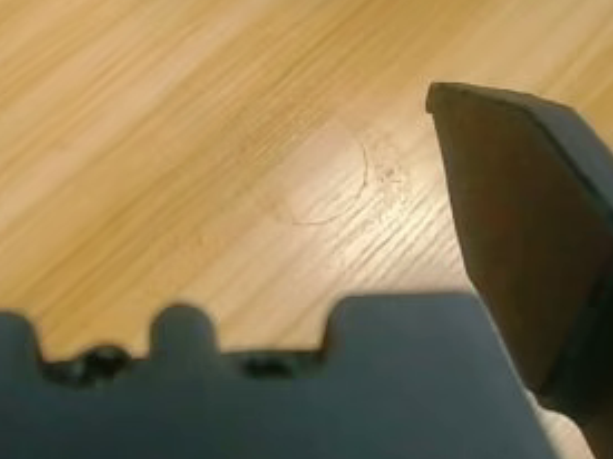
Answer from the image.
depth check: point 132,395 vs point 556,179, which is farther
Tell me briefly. Point 556,179 is more distant.
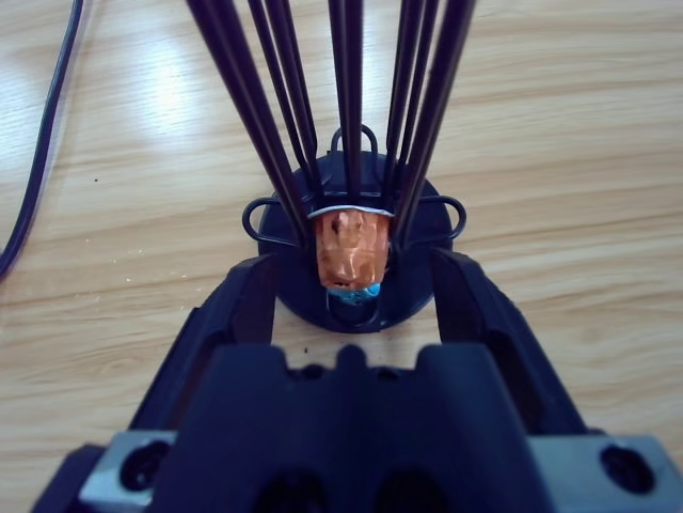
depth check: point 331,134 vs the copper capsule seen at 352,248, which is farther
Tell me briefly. Point 331,134 is more distant.
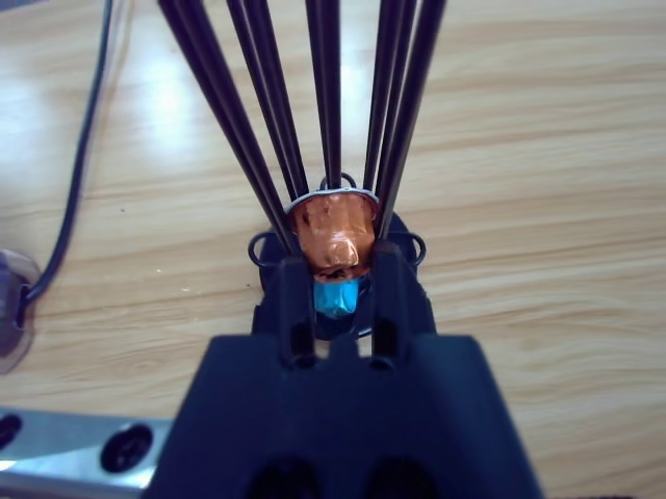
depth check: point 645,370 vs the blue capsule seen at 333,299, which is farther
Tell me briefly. Point 645,370 is more distant.
